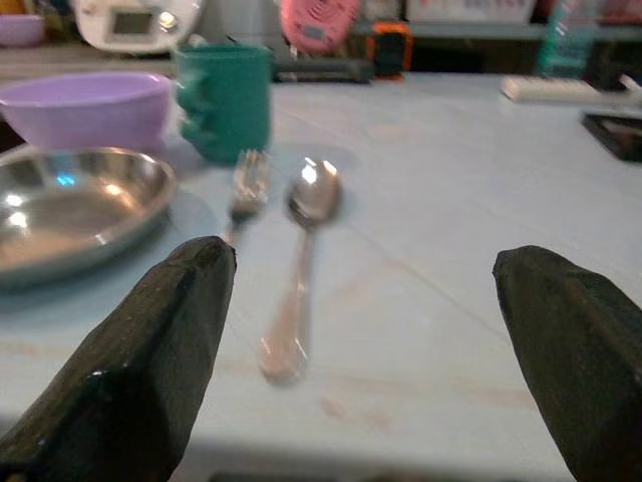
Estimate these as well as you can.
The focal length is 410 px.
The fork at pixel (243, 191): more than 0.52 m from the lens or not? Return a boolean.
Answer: False
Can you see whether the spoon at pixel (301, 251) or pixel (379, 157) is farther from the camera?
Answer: Pixel (379, 157) is further away.
